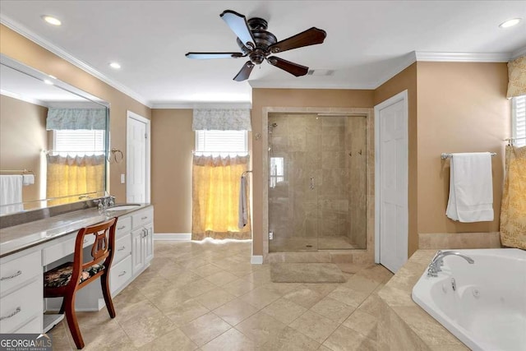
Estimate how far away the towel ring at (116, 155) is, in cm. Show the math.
Edges: (108, 155), (124, 155)
Real size ≈ 21.7 cm
Size in pixels = 124 - 108 = 16 px
Focal length ≈ 220 px
Depth = focal length * real size / size in pixels = 220 * 21.7 / 16 = 298.4 cm
